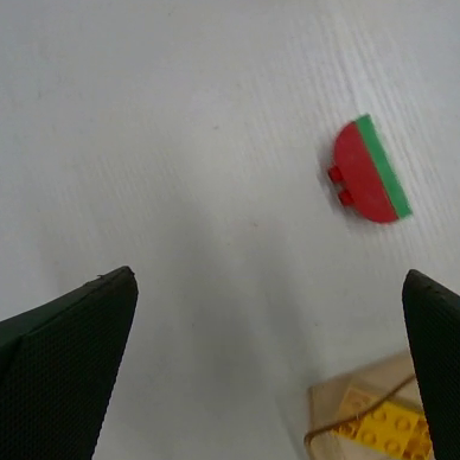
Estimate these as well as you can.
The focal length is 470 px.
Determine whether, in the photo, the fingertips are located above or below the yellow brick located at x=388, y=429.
above
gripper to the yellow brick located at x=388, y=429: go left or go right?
right
